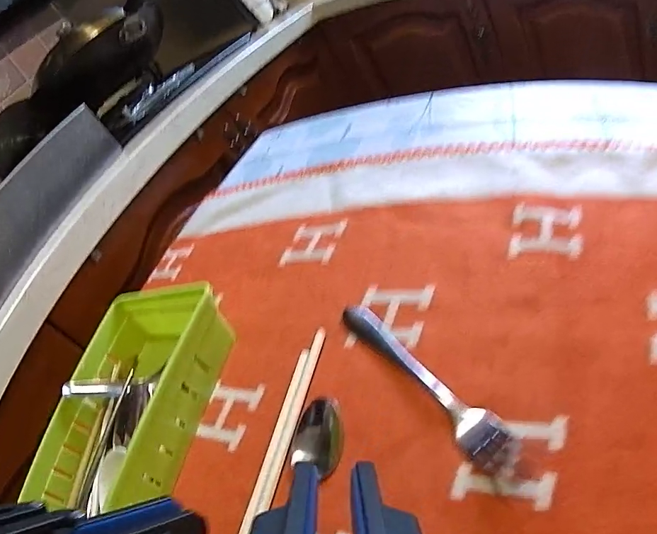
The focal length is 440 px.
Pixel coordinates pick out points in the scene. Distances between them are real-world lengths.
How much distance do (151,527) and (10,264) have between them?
0.386m

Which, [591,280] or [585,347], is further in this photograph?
[591,280]

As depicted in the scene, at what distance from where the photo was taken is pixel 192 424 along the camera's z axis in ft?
0.838

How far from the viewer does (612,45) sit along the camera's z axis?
0.650 meters

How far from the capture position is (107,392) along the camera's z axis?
28.3 cm

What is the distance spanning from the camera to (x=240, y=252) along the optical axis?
0.382m

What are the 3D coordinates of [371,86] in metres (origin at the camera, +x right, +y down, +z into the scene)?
(0.097, -0.428, 0.954)

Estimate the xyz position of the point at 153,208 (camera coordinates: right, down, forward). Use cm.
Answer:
(-22.1, -8.2, 52.1)

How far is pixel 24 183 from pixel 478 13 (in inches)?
32.40

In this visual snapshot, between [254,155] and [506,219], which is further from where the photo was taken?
[254,155]

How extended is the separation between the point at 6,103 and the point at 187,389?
97.3cm

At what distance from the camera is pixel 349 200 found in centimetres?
36.4

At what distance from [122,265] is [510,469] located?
46.3 cm

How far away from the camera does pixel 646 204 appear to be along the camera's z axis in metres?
0.233

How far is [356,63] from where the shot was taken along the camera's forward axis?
0.923m

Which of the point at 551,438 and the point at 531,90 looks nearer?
the point at 551,438

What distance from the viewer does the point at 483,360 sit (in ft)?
0.688

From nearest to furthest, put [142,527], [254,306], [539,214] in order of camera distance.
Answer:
1. [142,527]
2. [539,214]
3. [254,306]

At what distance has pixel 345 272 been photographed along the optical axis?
11.91 inches

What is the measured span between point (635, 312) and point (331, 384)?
0.176m

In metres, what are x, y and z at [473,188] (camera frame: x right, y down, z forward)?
(0.107, -0.063, 0.311)

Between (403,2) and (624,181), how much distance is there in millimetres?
713

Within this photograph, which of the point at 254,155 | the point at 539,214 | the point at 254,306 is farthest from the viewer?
the point at 254,155
